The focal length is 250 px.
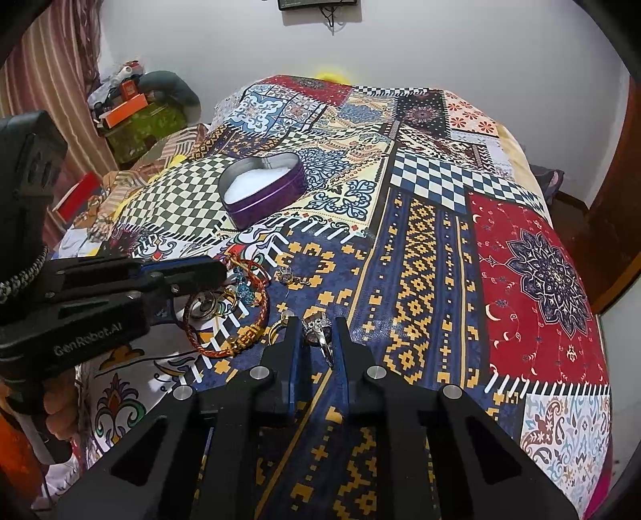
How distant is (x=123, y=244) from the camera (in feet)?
0.92

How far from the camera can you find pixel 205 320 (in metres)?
0.14

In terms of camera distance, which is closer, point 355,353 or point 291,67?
point 355,353

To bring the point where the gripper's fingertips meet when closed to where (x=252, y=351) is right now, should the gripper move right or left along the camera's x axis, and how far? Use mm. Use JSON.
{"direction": "left", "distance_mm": 33}

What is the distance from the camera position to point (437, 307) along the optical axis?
0.14 metres

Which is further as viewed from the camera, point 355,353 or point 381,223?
point 381,223

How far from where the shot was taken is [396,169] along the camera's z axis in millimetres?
223

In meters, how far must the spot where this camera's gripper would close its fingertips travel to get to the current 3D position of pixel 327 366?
0.02

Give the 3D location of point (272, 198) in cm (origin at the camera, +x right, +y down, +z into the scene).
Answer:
(-3.9, -6.5, 23.6)

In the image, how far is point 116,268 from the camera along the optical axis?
0.382ft

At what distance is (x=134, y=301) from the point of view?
0.08m

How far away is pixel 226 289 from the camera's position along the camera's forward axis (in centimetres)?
15.7

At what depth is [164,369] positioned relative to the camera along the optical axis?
0.11m

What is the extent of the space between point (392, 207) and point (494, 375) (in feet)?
0.49

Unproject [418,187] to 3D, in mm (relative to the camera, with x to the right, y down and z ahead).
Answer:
(102, -74, 215)

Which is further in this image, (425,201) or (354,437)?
(425,201)

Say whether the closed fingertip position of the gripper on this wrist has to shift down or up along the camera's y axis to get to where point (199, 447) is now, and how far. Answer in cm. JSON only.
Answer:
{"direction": "down", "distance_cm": 1.8}

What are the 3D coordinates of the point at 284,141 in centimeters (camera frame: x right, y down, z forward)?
(-5.6, -24.8, 45.2)

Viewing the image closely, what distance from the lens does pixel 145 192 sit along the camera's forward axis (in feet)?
1.08

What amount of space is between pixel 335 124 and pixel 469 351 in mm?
532

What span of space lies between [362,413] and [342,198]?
17.4 centimetres

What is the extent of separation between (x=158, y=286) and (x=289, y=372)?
0.07 m

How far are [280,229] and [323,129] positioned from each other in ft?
1.28

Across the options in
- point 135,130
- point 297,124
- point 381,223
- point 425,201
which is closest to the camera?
point 381,223

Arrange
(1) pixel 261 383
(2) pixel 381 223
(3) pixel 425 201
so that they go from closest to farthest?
(1) pixel 261 383 < (2) pixel 381 223 < (3) pixel 425 201

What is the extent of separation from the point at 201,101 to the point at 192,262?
1.73m

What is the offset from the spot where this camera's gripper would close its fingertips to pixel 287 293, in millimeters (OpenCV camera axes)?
(-16, -19, 21)
